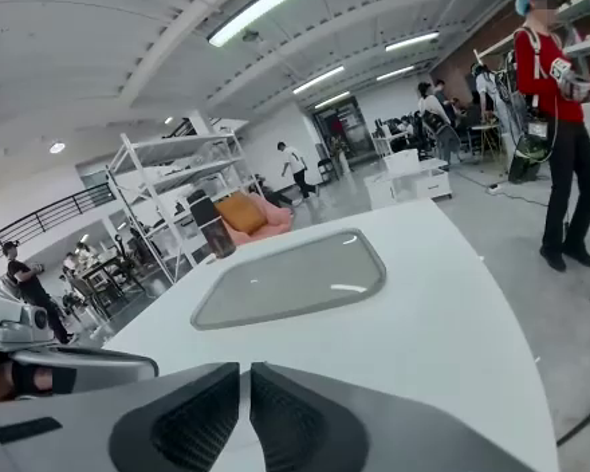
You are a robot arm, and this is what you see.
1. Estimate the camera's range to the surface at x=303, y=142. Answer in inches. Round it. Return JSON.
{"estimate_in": 226}
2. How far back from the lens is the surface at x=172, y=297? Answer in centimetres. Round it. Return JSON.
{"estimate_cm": 54}
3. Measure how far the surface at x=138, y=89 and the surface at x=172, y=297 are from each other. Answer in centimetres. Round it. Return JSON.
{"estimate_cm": 294}
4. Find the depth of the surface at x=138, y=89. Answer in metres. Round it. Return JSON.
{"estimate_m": 1.85}
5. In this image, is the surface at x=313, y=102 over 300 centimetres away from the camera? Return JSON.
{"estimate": true}
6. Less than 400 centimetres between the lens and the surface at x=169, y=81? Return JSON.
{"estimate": true}
